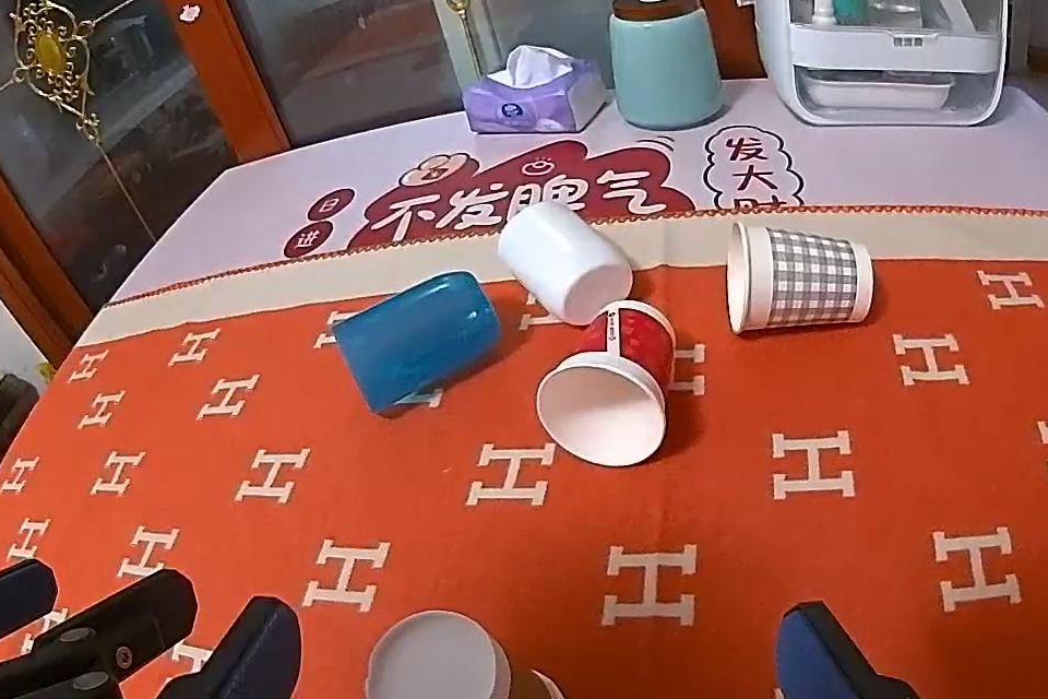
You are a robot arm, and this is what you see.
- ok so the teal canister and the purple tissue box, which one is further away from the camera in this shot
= purple tissue box
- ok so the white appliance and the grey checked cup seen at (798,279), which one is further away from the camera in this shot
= white appliance
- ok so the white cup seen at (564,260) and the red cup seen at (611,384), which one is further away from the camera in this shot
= white cup
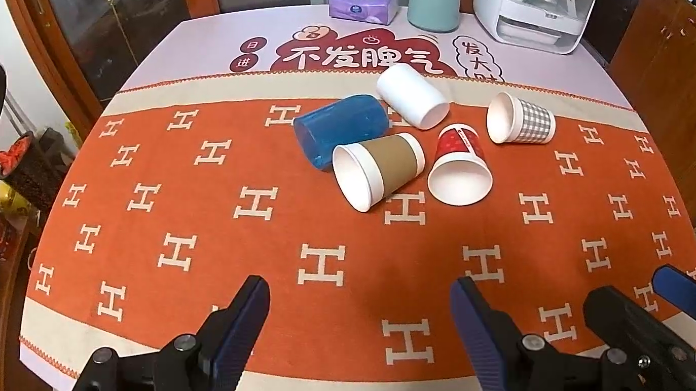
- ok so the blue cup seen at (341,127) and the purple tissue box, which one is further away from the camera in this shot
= purple tissue box
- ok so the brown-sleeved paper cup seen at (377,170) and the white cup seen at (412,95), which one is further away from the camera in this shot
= white cup
